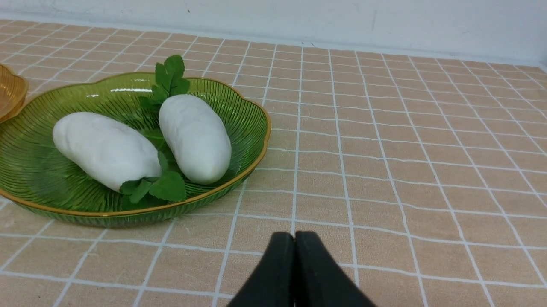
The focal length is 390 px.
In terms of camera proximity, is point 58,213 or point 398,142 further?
point 398,142

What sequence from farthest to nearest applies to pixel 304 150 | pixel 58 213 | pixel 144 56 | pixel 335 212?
pixel 144 56 → pixel 304 150 → pixel 335 212 → pixel 58 213

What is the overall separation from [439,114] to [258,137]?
277 millimetres

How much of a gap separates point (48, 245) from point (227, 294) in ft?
0.455

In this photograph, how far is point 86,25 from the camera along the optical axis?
0.695 metres

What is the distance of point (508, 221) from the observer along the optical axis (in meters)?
0.352

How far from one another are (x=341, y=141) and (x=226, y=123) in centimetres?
13.1

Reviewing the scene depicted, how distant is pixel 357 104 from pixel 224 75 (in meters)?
0.199

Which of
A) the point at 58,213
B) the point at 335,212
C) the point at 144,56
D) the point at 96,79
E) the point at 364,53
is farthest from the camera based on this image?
the point at 364,53

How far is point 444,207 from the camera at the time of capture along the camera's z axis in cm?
36.0

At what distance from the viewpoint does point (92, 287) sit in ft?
0.847

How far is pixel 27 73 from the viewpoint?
517mm

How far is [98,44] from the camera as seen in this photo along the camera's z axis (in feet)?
2.049

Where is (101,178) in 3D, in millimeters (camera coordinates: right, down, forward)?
(-144, 14, 312)

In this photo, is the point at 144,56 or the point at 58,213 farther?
the point at 144,56

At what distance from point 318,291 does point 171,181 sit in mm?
223

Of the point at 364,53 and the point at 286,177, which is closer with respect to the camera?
the point at 286,177

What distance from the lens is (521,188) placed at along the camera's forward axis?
39.6 cm

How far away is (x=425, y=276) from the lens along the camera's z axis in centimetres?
28.9

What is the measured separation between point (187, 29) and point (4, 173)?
0.477m

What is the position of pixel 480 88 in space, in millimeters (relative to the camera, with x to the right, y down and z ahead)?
(311, -113, 609)

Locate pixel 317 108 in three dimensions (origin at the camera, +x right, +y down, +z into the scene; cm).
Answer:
(4.7, -6.9, 50.7)

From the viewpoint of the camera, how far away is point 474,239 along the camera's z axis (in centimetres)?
32.8
